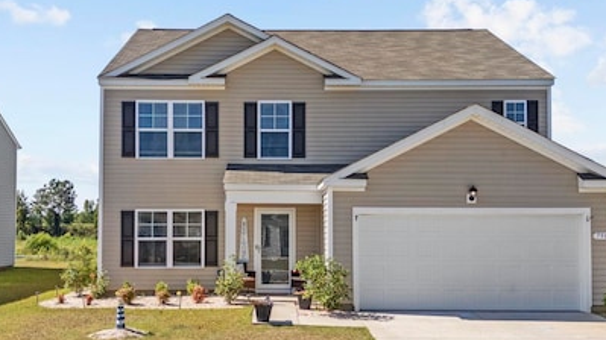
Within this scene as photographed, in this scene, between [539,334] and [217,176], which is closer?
[539,334]

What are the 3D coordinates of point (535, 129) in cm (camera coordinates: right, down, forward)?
(635, -109, 1679)

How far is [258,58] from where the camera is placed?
641 inches

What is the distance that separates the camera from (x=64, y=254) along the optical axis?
30886 mm

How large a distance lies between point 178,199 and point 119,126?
99.2 inches

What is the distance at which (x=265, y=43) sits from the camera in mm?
16051

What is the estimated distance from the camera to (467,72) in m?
17.2

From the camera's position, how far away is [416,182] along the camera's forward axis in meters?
13.3

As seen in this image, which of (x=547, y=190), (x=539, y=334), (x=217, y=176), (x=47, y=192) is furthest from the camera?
(x=47, y=192)

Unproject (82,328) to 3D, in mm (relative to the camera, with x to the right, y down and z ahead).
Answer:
(-4008, 2882, 10518)

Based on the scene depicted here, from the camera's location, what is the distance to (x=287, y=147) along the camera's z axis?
16355mm

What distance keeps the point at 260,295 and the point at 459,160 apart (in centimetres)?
605

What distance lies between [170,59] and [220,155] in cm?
298

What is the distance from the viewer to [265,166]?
632 inches

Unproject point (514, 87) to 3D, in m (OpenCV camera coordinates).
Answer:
(5.79, -2.26, 16.89)

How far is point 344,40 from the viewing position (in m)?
19.5

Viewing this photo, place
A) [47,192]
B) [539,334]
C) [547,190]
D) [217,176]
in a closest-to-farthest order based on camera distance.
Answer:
[539,334] → [547,190] → [217,176] → [47,192]

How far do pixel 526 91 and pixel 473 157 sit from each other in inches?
184

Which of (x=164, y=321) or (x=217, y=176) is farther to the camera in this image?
(x=217, y=176)

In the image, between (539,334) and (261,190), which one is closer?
(539,334)

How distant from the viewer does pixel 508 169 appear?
528 inches

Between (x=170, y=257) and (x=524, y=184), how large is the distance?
893cm

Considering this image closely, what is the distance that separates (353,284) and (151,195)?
6114 millimetres
